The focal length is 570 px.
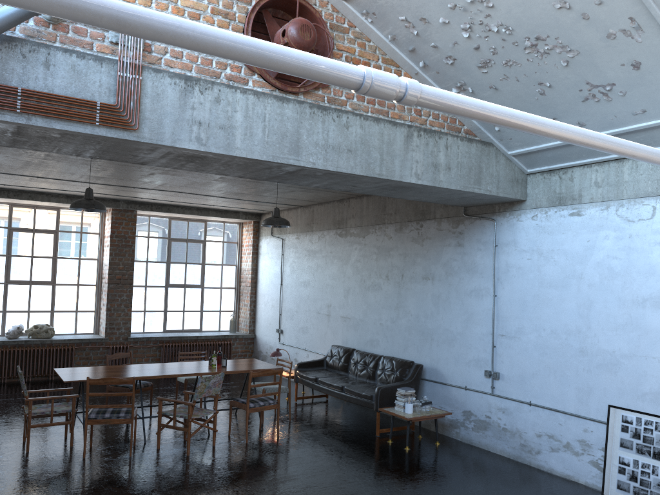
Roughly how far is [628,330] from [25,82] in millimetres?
6369

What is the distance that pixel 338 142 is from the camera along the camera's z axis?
19.7 feet

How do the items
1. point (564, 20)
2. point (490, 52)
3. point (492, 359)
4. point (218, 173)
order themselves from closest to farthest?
point (564, 20)
point (490, 52)
point (218, 173)
point (492, 359)

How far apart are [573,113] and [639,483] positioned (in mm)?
3985

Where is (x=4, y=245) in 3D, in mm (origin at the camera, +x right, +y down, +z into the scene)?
(-7010, -35, 12298)

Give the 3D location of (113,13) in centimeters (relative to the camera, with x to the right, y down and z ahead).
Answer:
(-66, -72, 175)

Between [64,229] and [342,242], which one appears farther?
[64,229]

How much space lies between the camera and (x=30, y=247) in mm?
12568

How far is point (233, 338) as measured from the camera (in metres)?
14.2

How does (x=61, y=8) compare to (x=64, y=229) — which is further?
(x=64, y=229)

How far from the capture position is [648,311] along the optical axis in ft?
20.2

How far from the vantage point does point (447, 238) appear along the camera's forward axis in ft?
28.9

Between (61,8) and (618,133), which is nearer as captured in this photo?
(61,8)

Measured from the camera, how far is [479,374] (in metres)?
8.11

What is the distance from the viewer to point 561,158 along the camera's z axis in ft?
23.0

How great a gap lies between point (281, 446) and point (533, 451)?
329cm

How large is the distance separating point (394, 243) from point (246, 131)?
4.95m

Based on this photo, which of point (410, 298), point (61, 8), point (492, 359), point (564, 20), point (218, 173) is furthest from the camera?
point (410, 298)

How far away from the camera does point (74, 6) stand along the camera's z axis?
5.56ft

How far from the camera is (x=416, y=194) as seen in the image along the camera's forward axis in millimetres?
7443

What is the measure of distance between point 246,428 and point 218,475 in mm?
1350

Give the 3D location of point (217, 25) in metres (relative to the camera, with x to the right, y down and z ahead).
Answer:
(-1.07, -2.11, 5.44)

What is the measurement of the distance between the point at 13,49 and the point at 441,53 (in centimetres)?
409
